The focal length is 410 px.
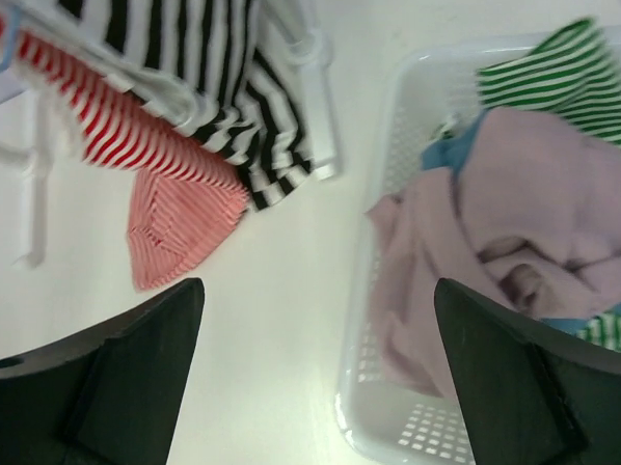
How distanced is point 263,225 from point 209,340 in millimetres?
155

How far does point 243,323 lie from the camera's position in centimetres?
48.5

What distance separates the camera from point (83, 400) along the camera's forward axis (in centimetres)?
7.6

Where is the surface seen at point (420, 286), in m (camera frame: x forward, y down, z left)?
(0.279, 0.038, -0.076)

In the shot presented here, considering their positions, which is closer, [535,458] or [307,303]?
[535,458]

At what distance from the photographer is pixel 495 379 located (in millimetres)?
97

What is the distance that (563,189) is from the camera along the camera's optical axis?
0.257 metres

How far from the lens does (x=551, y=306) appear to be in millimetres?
268

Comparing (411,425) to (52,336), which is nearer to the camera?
(411,425)

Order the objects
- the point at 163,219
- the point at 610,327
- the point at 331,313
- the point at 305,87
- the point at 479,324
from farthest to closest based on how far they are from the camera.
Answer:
the point at 163,219 > the point at 305,87 > the point at 331,313 > the point at 610,327 > the point at 479,324

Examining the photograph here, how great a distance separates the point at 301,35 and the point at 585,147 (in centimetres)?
34.9

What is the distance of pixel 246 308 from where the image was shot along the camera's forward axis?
19.21 inches

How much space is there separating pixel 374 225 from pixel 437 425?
0.573 feet

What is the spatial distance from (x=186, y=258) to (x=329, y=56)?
0.318 meters

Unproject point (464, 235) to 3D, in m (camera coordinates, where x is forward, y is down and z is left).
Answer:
(0.270, 0.002, -0.104)

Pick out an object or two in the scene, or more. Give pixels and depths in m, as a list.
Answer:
- basket [402,416]: 0.340 m

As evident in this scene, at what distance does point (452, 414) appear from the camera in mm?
351

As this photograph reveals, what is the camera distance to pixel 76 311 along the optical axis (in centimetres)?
59.7
